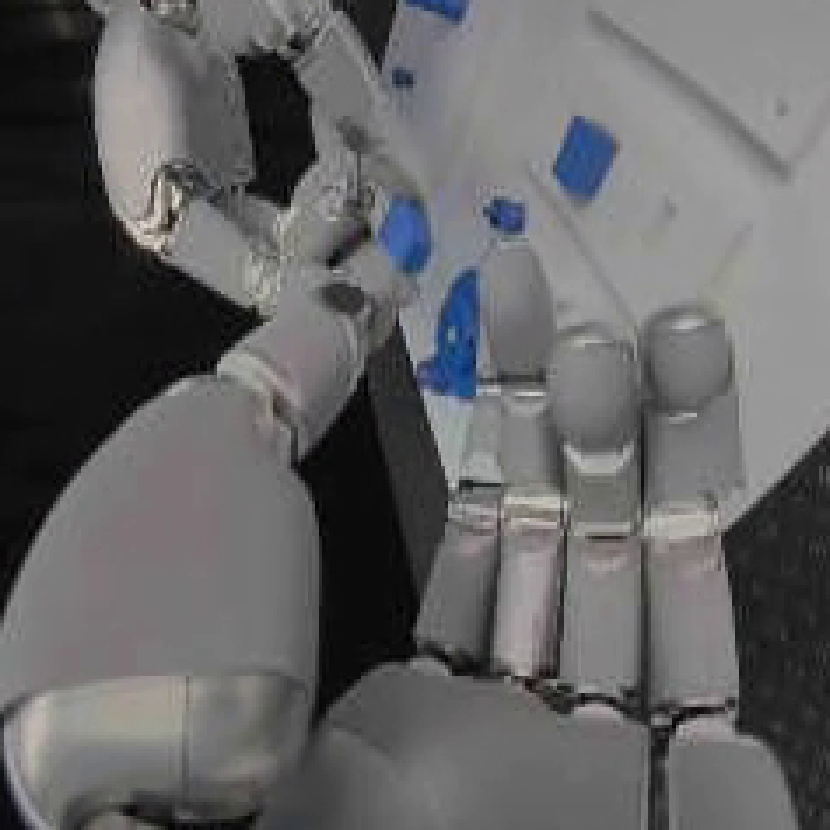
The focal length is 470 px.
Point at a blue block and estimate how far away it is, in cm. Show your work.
Pixel: (583, 159)
Edge pixels: (570, 195), (598, 123)
Apparent span = √((598 - 570)² + (195 - 123)²) = 77 px
Real span ≈ 2.5 cm
Depth = focal length · real span / apparent span = 470 · 2.5 / 77 = 15.3 cm
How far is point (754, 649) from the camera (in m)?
0.120
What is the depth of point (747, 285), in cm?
12.2
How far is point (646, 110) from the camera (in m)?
0.150
